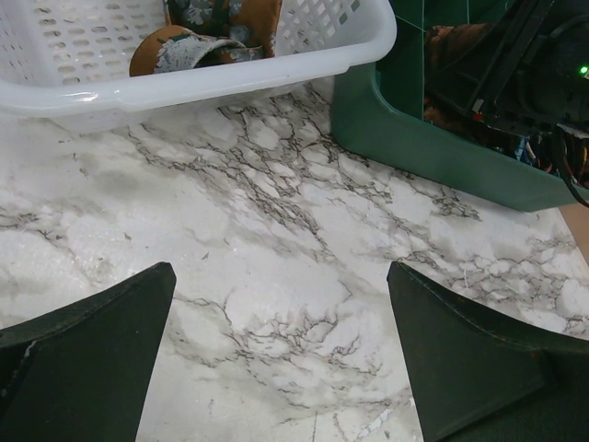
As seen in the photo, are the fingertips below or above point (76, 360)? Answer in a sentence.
The fingertips appear above point (76, 360) in the photo.
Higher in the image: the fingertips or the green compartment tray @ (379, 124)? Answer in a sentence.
The green compartment tray @ (379, 124) is higher in the image.
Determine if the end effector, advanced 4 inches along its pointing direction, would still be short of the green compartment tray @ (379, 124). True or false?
true
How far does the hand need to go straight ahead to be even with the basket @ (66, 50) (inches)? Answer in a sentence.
The approach depth from the fingertips to the basket @ (66, 50) is about 7.2 inches.
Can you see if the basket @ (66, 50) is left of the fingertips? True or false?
true
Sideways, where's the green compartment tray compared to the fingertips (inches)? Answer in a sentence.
Seen from the wrist camera, the green compartment tray is offset from the fingertips by 2.8 inches right.
